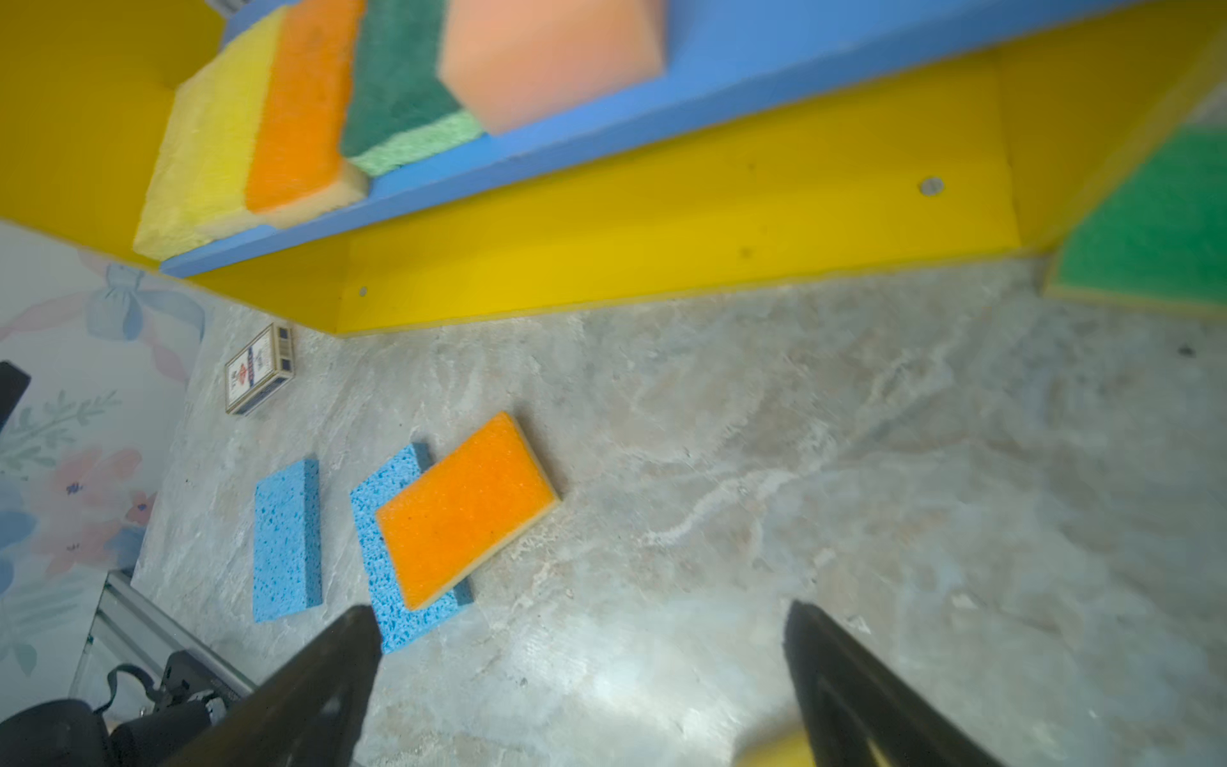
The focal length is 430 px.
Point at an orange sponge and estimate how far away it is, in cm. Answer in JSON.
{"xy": [475, 502], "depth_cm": 28.2}
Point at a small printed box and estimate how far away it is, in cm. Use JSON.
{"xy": [262, 365], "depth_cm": 44.4}
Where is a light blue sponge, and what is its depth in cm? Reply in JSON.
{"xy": [287, 493], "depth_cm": 39.1}
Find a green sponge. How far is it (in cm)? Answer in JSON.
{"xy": [406, 121], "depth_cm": 16.7}
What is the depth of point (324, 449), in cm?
40.2
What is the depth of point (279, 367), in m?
0.438
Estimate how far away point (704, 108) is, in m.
0.135
